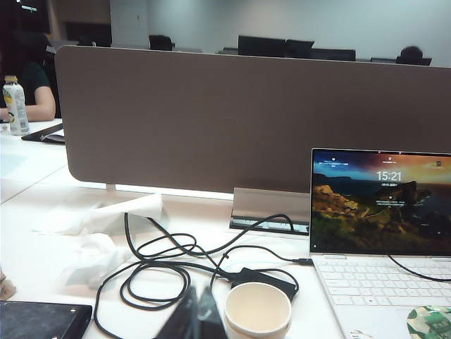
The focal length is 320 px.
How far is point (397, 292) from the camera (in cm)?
50.7
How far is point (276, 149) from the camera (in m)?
0.738
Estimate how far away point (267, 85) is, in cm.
69.0
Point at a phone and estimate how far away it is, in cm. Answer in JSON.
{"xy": [41, 320], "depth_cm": 39.8}
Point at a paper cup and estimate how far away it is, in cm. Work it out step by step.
Pixel: (257, 311)
Opposite edges: (224, 310), (291, 310)
Span in pixels = 291 - 224 = 67 px
True span ≈ 7.2 cm
Distance from the camera = focal length * true span / span in pixels = 320 * 7.2 / 67 = 34.4 cm
